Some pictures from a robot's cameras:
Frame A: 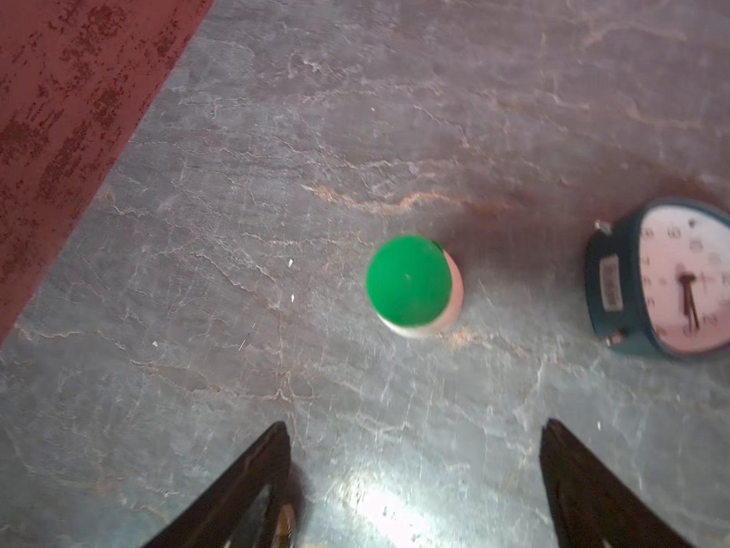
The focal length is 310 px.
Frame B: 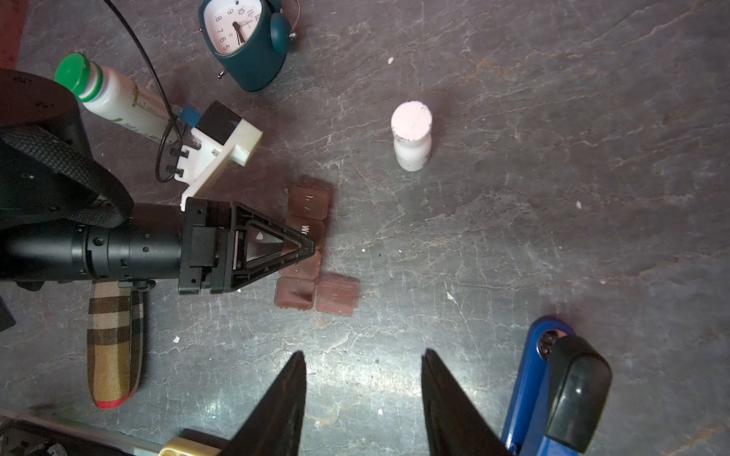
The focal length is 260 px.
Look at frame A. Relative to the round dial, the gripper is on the left.
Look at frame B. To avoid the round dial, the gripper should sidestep right.
